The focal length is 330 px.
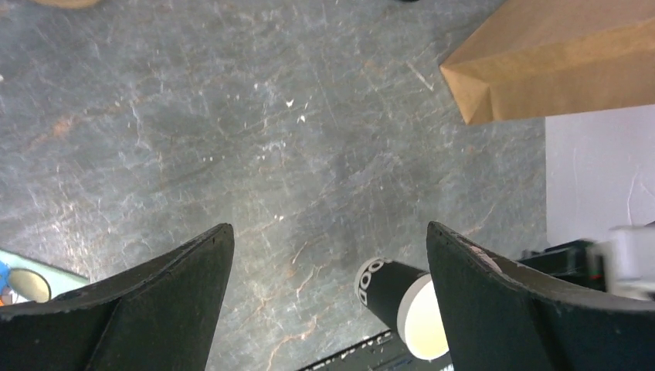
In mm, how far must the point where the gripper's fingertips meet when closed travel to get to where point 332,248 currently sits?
321

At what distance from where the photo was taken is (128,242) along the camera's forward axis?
338mm

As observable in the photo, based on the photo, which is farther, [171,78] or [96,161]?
[171,78]

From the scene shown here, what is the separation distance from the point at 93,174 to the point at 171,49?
0.485 ft

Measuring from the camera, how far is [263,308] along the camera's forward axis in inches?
16.39

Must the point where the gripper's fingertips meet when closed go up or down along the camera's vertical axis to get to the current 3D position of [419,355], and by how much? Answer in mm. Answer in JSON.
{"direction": "down", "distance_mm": 145}

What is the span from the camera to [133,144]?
0.34 meters

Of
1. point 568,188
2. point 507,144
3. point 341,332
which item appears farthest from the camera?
point 568,188

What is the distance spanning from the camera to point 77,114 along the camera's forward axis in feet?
1.02

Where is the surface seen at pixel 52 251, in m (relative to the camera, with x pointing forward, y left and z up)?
(0.307, 0.260, -0.060)

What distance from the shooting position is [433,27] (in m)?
0.54

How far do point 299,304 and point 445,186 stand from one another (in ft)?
1.02

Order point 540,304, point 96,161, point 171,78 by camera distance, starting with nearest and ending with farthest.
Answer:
1. point 540,304
2. point 96,161
3. point 171,78

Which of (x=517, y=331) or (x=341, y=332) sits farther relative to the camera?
(x=341, y=332)

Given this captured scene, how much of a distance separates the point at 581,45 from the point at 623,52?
4.4 cm

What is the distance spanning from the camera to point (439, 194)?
0.57 m

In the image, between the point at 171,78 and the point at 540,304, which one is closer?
the point at 540,304

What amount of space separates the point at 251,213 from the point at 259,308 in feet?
0.39

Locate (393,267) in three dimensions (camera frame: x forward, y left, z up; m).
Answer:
(0.374, -0.068, -0.091)

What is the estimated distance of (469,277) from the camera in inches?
3.98

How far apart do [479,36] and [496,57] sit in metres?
0.11

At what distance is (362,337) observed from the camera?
0.50m

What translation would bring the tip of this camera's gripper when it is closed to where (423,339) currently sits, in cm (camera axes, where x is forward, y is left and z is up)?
(17.2, -9.0, -12.9)

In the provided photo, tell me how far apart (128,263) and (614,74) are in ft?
1.94

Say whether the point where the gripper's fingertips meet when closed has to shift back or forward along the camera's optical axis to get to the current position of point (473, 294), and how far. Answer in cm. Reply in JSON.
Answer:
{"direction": "back", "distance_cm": 5.0}

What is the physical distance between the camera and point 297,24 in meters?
0.42

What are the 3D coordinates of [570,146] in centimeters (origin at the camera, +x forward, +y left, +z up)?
(71.6, -51.4, 8.7)
